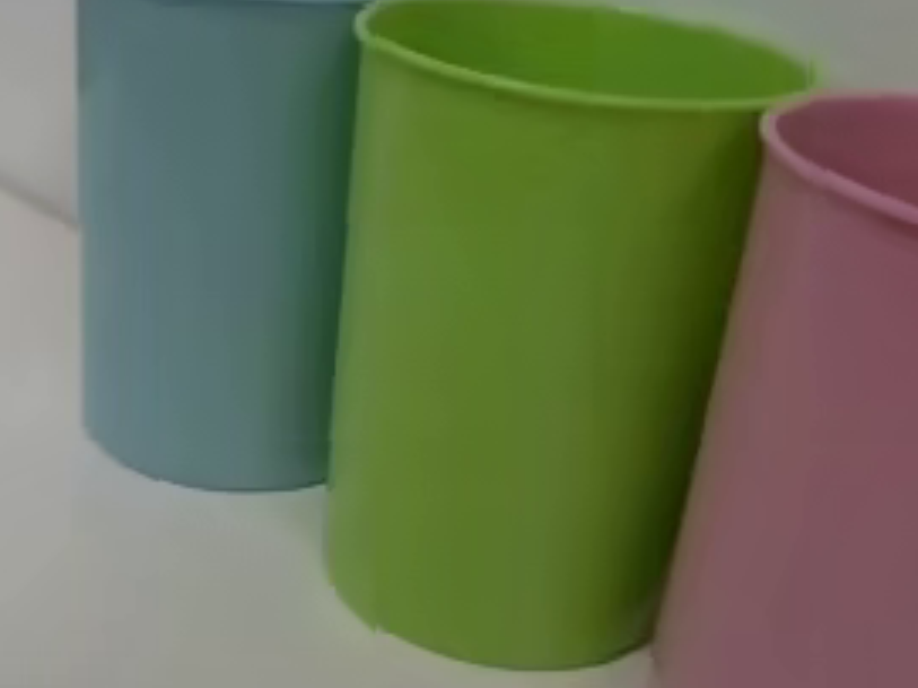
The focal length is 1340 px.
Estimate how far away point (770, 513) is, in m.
0.392
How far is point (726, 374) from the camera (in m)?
0.413
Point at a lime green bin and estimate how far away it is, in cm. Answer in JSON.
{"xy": [540, 272], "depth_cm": 43.8}
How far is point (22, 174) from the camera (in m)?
0.933
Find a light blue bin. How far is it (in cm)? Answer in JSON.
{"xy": [218, 113], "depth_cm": 52.9}
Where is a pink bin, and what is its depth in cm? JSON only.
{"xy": [912, 496], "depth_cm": 35.4}
